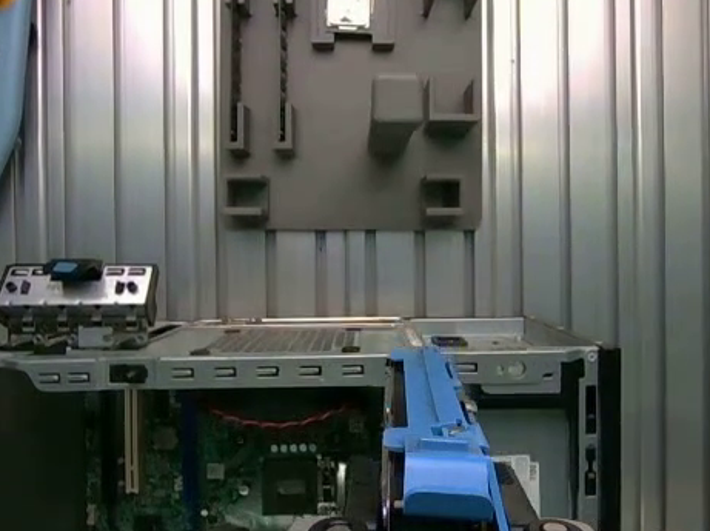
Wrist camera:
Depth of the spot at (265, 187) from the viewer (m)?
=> About 0.469 m.
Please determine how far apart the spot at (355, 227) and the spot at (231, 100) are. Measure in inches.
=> About 5.2 in.
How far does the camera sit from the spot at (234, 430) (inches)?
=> About 18.7 in.
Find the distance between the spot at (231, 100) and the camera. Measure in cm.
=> About 46.2 cm.
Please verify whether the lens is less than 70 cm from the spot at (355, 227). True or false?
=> True.
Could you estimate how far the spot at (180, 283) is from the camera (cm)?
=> About 49.2 cm.
